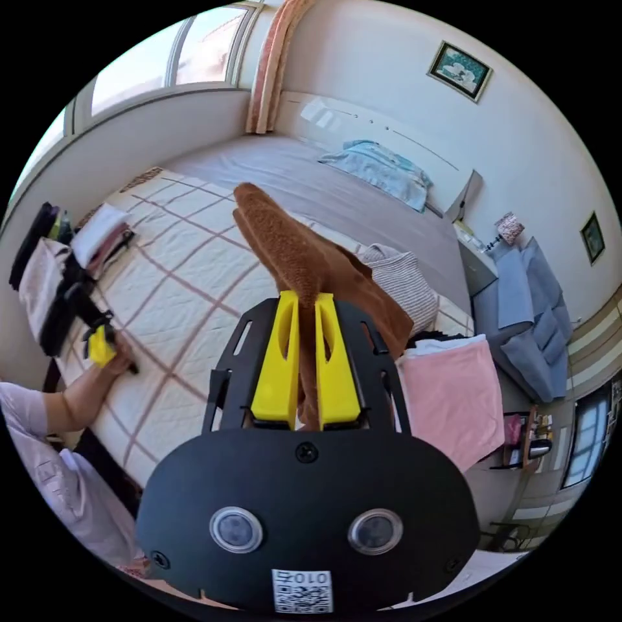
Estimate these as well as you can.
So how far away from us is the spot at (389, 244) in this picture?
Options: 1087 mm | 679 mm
679 mm
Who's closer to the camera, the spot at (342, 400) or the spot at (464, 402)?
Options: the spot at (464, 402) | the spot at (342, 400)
the spot at (342, 400)
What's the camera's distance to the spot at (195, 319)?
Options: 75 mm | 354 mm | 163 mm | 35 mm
354 mm
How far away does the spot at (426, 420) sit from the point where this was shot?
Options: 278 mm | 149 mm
278 mm
